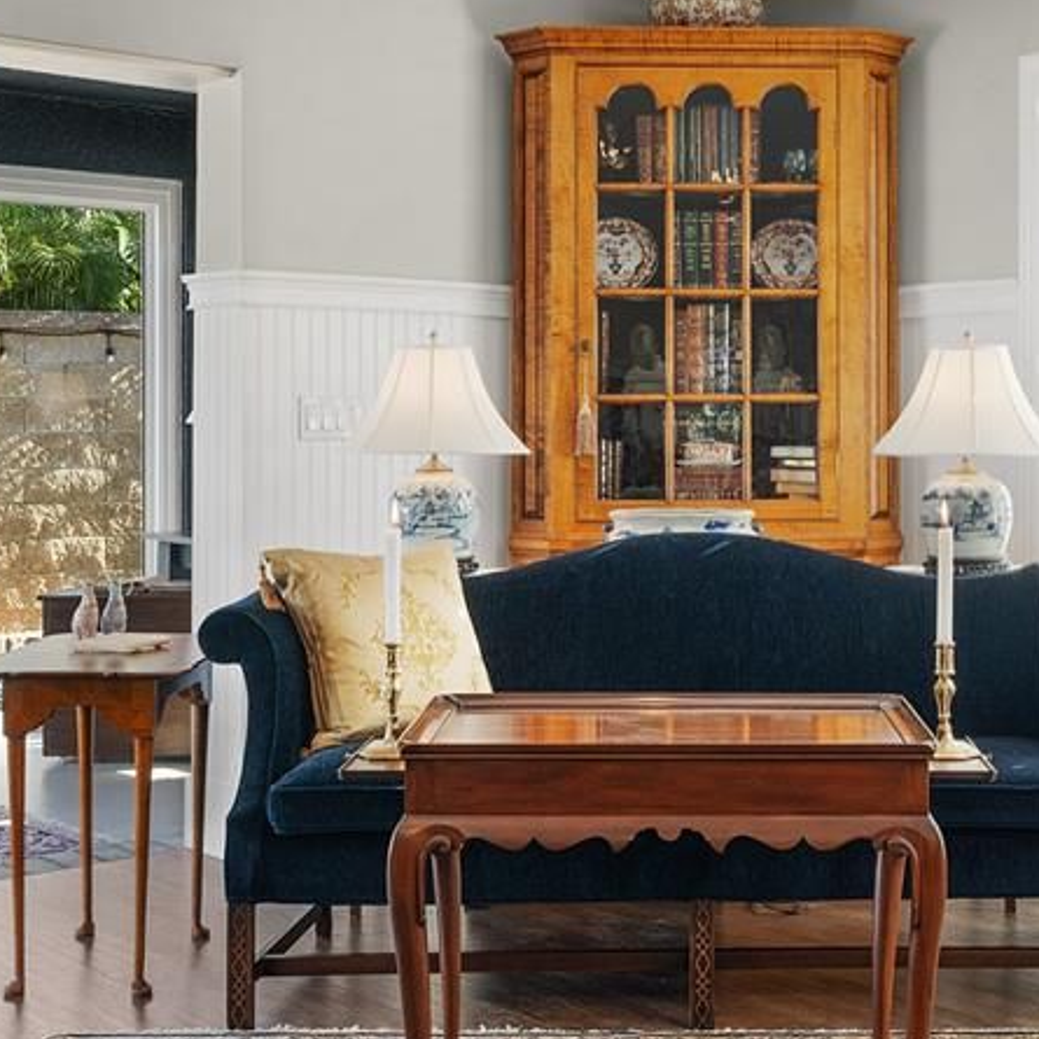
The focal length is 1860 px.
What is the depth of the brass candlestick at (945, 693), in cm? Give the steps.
Opposite edges: (936, 643), (968, 767)
Real size: about 22.4 cm
Size in the image = sqrt((968 - 936)^2 + (767 - 643)^2) = 128 px
Depth = focal length * real size / size in the image = 1860 * 22.4 / 128 = 325.5 cm
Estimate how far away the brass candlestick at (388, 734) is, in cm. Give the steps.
Opposite edges: (399, 641), (365, 770)
Real size: about 23.3 cm
Size in the image = sqrt((399 - 365)^2 + (770 - 641)^2) = 133 px
Depth = focal length * real size / size in the image = 1860 * 23.3 / 133 = 325.8 cm
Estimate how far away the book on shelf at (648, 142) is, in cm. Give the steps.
Opposite edges: (649, 111), (651, 183)
Real size: about 20.7 cm
Size in the image = sqrt((651 - 649)^2 + (183 - 111)^2) = 72 px
Depth = focal length * real size / size in the image = 1860 * 20.7 / 72 = 534.8 cm
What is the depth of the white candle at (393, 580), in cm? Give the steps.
Opposite edges: (394, 496), (391, 646)
Real size: about 25.9 cm
Size in the image = sqrt((394 - 391)^2 + (646 - 496)^2) = 150 px
Depth = focal length * real size / size in the image = 1860 * 25.9 / 150 = 321.2 cm
